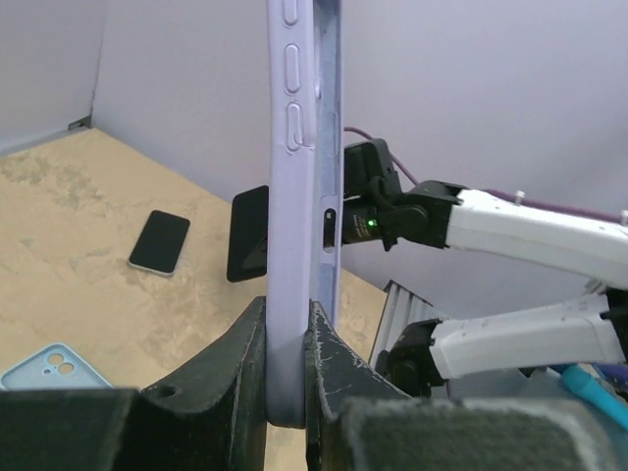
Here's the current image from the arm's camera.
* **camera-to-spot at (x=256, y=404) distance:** 0.099 m
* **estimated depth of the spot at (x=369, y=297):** 0.812 m
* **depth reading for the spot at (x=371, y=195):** 0.469 m
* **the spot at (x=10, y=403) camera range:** 0.033 m
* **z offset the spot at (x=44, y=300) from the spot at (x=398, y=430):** 0.498 m
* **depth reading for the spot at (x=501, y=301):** 0.815 m
